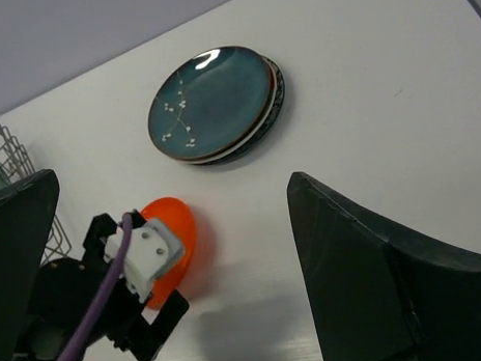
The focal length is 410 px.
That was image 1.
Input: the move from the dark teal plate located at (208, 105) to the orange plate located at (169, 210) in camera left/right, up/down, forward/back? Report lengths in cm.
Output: 6.1 to the left, 15.5 down, 6.9 back
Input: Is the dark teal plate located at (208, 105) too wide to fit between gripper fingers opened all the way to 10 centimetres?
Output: yes
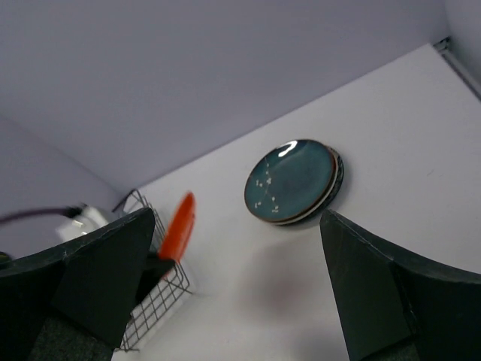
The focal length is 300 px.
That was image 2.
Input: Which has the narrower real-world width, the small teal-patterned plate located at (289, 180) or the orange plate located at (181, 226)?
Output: orange plate
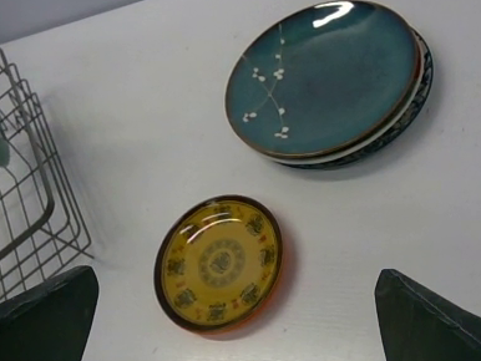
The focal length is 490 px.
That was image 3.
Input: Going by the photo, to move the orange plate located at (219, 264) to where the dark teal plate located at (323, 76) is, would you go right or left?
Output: right
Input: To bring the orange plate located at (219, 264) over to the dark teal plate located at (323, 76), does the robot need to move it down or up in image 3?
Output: up
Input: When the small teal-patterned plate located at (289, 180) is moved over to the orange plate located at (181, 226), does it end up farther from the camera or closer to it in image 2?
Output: closer
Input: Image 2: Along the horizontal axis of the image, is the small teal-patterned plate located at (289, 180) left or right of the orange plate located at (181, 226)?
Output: right
